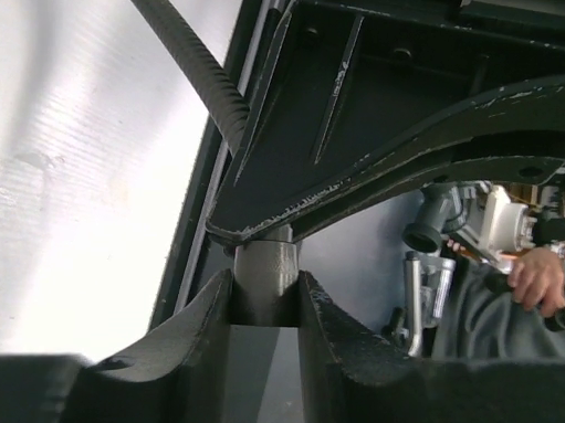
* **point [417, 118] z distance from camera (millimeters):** 138
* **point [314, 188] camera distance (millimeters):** 133
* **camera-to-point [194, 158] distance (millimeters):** 353
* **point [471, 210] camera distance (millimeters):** 957
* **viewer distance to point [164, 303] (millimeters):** 344
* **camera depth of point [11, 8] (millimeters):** 238
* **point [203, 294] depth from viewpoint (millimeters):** 119
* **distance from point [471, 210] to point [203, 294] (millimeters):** 944
